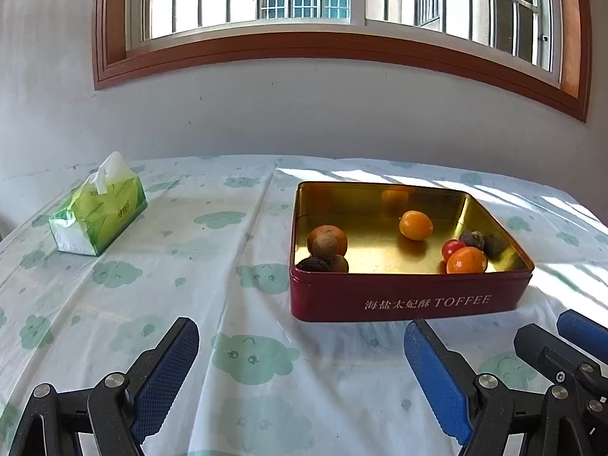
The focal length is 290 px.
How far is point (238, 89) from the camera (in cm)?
62.4
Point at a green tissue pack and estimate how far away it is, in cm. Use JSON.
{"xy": [95, 213], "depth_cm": 29.1}
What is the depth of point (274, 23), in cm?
59.8
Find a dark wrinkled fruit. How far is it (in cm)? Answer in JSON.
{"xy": [313, 263], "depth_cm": 24.3}
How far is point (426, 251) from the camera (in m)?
0.310
